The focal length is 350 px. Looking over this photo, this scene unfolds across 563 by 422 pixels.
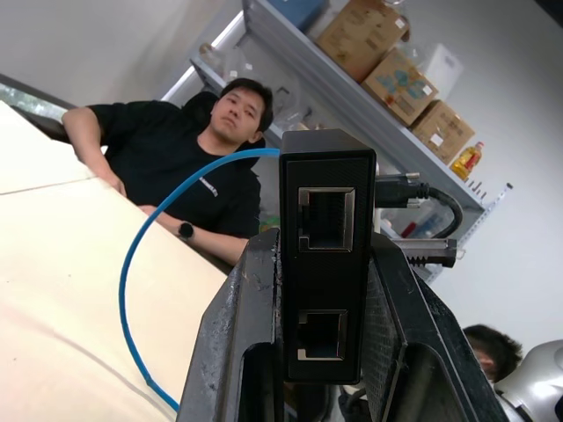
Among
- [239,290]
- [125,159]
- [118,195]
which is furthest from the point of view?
[125,159]

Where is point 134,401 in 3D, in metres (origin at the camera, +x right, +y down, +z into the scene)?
(-0.120, 0.153, 0.279)

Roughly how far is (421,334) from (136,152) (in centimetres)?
104.6

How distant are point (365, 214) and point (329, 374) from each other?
0.139 feet

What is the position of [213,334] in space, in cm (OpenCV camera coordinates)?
(-1.3, 2.2, 6.3)

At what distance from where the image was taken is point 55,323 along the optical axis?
28.6 cm

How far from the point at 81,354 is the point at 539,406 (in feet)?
1.22

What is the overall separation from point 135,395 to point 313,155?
296 mm

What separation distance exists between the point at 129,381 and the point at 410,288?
0.30 m

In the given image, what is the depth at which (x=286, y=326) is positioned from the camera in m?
0.08

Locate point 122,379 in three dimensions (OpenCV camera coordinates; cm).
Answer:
(-13.4, 14.0, 28.9)

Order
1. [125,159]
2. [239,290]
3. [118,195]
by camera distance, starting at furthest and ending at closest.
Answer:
[125,159] → [118,195] → [239,290]

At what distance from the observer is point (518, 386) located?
0.29 meters

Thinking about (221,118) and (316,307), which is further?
(221,118)

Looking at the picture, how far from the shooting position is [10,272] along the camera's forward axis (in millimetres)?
298

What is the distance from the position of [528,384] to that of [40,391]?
37.5cm

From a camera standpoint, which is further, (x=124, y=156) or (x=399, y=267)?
(x=124, y=156)

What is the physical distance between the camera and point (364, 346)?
0.08 meters

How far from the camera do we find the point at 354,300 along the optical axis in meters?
0.08

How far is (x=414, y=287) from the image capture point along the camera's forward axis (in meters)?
0.07

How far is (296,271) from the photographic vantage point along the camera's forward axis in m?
0.08

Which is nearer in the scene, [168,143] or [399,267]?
[399,267]

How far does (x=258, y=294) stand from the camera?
0.217 feet
